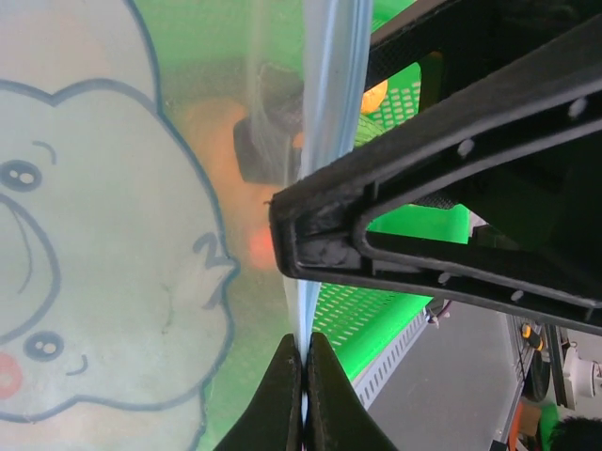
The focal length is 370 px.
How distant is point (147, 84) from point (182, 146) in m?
0.046

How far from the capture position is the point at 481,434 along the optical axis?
677 mm

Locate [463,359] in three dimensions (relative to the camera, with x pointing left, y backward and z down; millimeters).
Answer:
(-288, -631, 236)

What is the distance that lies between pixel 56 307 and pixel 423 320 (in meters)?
0.465

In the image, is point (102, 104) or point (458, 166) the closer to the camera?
point (458, 166)

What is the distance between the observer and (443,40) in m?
0.112

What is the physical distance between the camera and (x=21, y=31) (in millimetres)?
199

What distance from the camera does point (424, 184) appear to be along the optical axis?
69mm

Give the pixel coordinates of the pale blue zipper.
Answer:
(324, 113)

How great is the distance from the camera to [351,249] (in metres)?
0.083

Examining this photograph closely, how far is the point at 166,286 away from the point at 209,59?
16.7 cm

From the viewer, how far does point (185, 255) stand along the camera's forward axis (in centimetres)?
26.5

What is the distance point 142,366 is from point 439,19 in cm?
25.9

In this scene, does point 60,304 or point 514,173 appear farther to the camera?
point 60,304

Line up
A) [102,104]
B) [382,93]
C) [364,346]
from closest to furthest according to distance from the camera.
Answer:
[102,104] → [364,346] → [382,93]

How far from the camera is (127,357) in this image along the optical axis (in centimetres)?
24.3

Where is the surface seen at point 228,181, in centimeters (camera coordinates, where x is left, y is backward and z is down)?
(5.1, -27.3, -3.1)

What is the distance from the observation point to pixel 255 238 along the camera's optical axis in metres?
0.284
